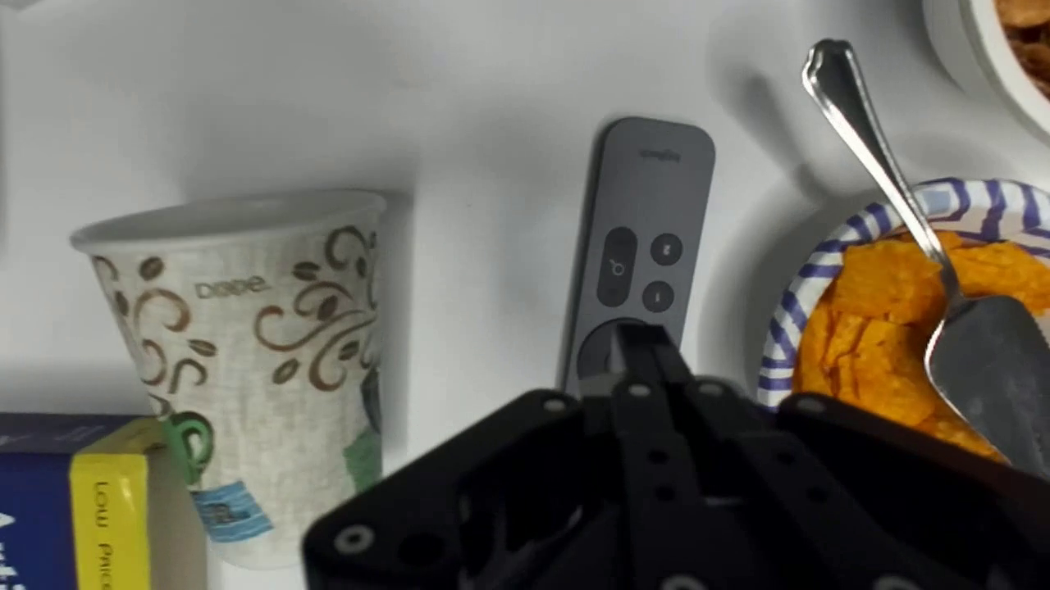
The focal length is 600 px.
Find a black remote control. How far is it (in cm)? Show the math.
Pixel: (656, 188)
Endpoints: (575, 250), (694, 270)
Size in the image = sqrt((694 - 575)^2 + (270 - 250)^2) = 121 px
Physical size: about 4.9 cm
Depth = focal length * physical size / size in the image = 600 * 4.9 / 121 = 24.3 cm
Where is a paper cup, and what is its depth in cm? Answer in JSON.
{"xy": [271, 351], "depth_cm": 17.0}
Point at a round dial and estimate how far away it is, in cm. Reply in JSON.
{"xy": [591, 351], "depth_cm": 24.8}
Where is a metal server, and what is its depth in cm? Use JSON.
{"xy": [882, 156], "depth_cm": 21.1}
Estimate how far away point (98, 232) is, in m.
0.174
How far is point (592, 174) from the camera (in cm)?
24.2
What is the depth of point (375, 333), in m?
0.203
